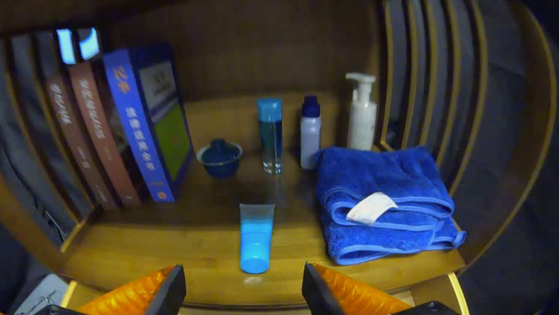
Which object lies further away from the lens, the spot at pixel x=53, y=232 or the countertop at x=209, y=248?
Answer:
spot at pixel x=53, y=232
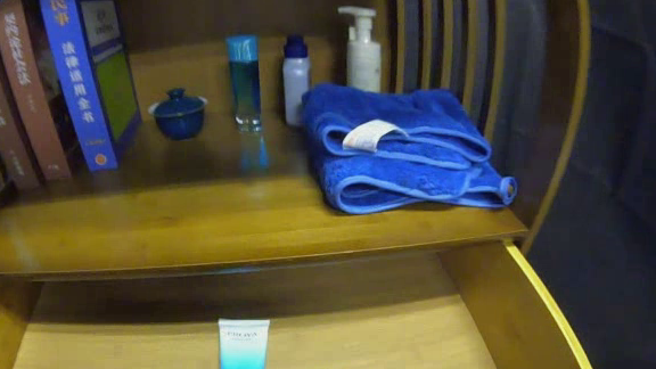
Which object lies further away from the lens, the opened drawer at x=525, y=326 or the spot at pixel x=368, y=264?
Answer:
spot at pixel x=368, y=264
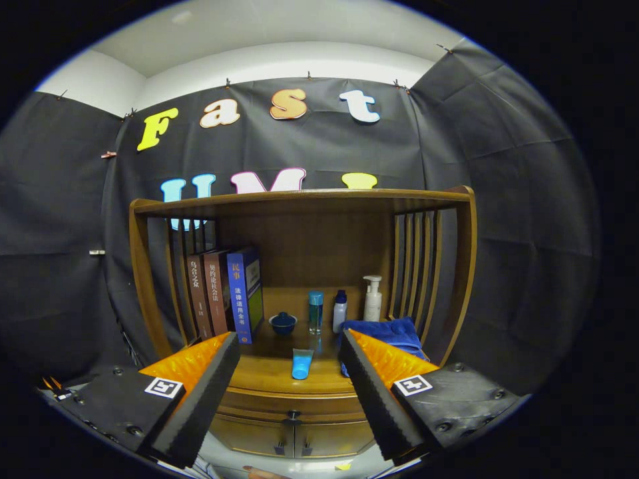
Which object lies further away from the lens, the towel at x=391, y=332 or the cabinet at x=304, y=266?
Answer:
cabinet
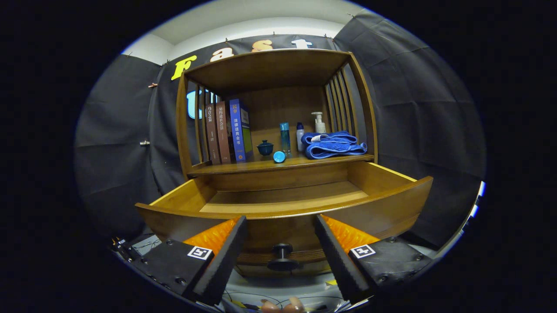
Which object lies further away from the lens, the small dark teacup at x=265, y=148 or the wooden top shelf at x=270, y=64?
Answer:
small dark teacup
